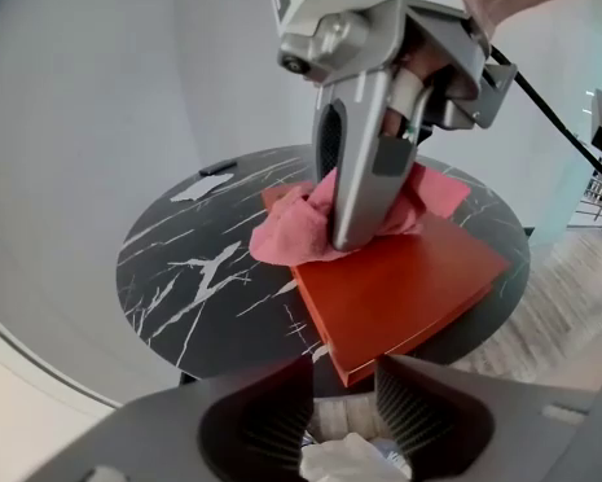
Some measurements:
- nearer the camera, the book at <401, 285> or the spot at pixel <224, 228>: the book at <401, 285>
- the cloth at <291, 229> z-depth: 107 mm
- the spot at pixel <438, 332> distance to camera: 112 mm
- true distance the cloth at <291, 229> to the book at <401, 285>: 81 mm
- closer to camera (the spot at pixel <392, 338> vs the spot at pixel <517, 281>): the spot at pixel <392, 338>
